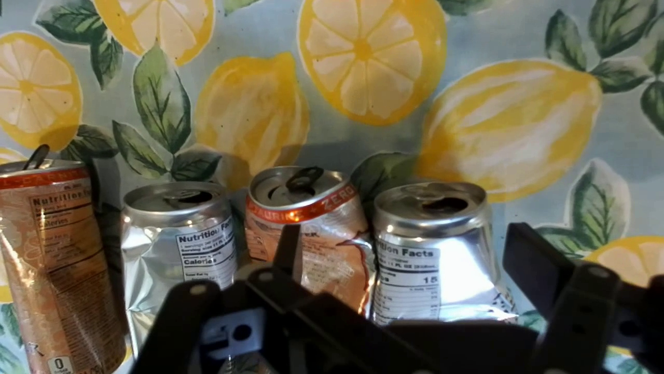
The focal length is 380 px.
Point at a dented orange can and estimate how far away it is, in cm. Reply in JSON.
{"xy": [332, 254], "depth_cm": 19.6}
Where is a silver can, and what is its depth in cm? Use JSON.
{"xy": [451, 260], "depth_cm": 17.3}
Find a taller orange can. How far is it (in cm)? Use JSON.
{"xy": [57, 260], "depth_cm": 23.1}
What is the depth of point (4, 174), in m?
0.210
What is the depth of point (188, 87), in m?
0.229
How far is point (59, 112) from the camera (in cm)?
25.3
